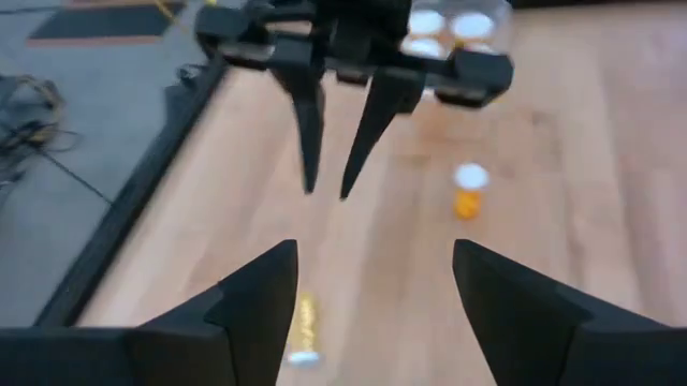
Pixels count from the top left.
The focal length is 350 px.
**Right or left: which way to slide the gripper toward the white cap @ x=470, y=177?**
Right.

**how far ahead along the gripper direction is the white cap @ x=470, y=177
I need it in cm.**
20 centimetres.

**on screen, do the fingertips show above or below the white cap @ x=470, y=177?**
Below.

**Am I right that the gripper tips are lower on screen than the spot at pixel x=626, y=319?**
No.

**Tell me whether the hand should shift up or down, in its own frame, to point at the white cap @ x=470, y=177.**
Down.

